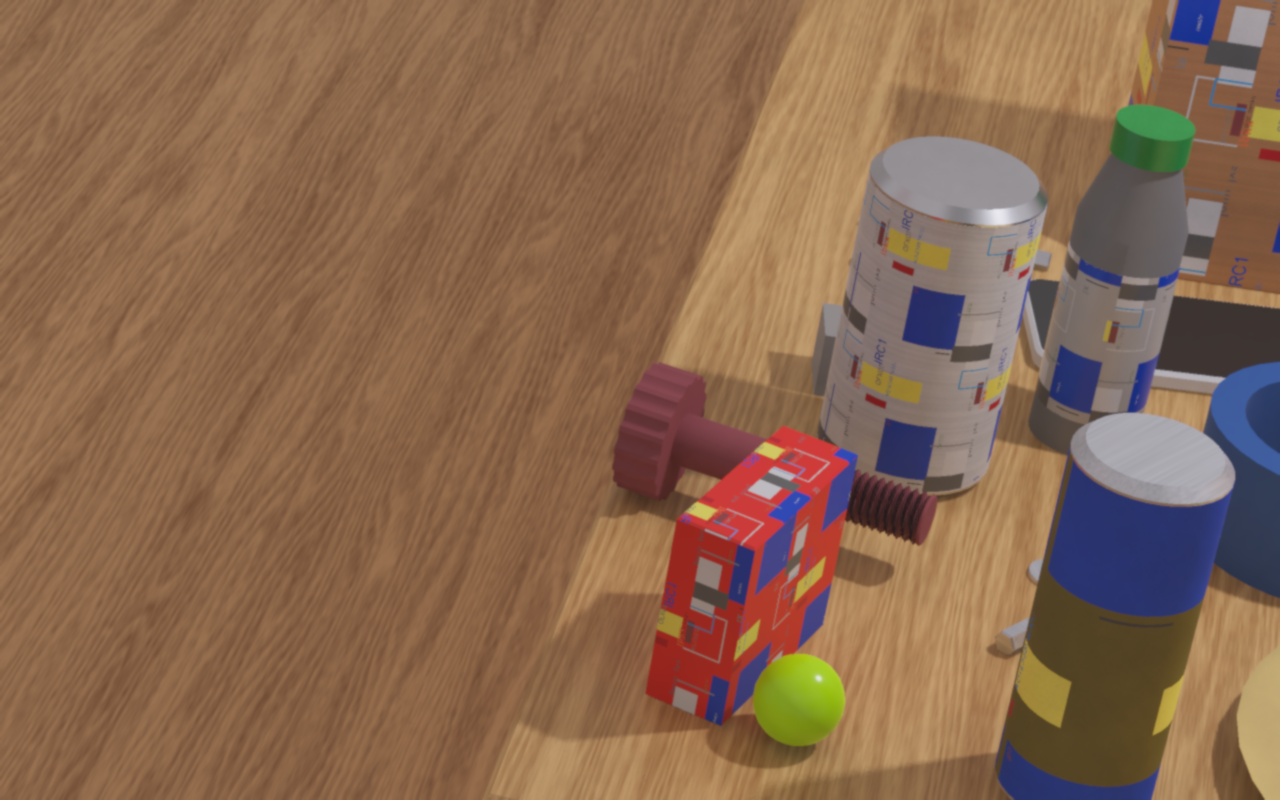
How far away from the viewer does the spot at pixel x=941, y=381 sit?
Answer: Maybe 1.44 m.
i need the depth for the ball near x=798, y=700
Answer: Depth: 1.29 m.
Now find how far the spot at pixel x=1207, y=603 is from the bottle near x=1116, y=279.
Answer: Close to 0.13 m.
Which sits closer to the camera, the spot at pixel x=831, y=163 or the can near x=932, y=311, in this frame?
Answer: Closer: the can near x=932, y=311
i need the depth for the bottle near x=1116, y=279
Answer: I'd estimate 1.47 m.
